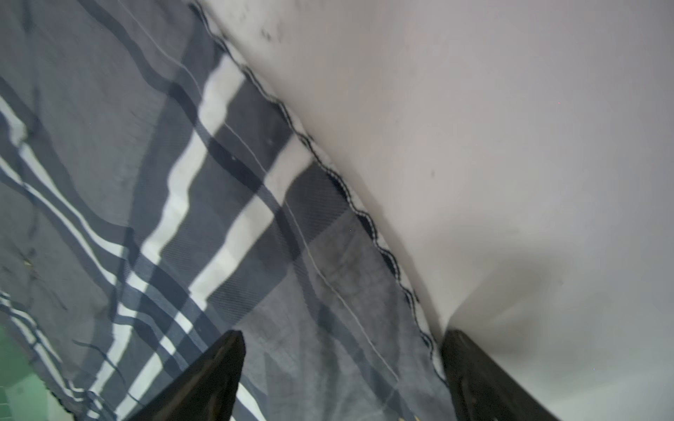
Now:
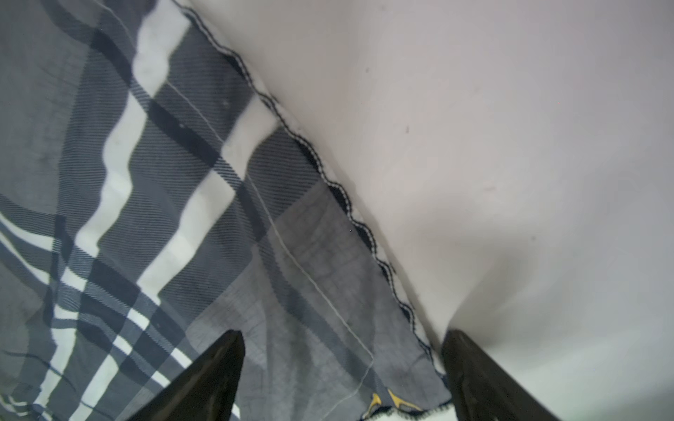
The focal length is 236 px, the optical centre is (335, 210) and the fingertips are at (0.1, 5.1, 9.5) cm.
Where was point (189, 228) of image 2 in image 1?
[233, 244]
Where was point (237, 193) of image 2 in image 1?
[276, 216]
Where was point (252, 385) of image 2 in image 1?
[282, 392]
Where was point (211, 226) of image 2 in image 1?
[252, 244]
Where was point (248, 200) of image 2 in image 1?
[285, 224]
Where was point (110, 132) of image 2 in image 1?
[176, 162]
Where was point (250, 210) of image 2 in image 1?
[287, 232]
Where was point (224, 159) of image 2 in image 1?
[266, 187]
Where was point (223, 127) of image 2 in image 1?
[267, 160]
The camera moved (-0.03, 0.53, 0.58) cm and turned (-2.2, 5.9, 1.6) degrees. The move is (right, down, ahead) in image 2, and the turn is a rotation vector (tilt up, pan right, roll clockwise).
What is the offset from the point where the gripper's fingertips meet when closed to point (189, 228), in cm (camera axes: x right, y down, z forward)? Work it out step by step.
Same point in image 1: (233, 244)
Lens distortion: small, but non-square pixels can throw off triangulation
Estimated depth ≈ 10.7 cm
Right of the camera = (x − centre x) × depth ÷ focal length = (189 − 335) × 10.7 ÷ 236 = -6.6 cm
Down from the camera = (y − centre y) × depth ÷ focal length = (228 − 210) × 10.7 ÷ 236 = 0.8 cm
Offset = (right, down, depth) − fingertips = (-6.6, 0.8, 10.7) − (0.1, 5.1, 9.5) = (-6.7, -4.3, 1.2) cm
Between the fingers? no
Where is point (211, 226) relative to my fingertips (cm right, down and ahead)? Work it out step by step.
Same point in image 1: (252, 244)
Lens distortion: small, but non-square pixels can throw off triangulation
Estimated depth ≈ 10.4 cm
Right of the camera = (x − centre x) × depth ÷ focal length = (211 − 335) × 10.4 ÷ 236 = -5.5 cm
Down from the camera = (y − centre y) × depth ÷ focal length = (226 − 210) × 10.4 ÷ 236 = 0.7 cm
Offset = (right, down, depth) − fingertips = (-5.5, 0.7, 10.4) − (0.1, 5.1, 9.5) = (-5.6, -4.4, 0.9) cm
Between the fingers? no
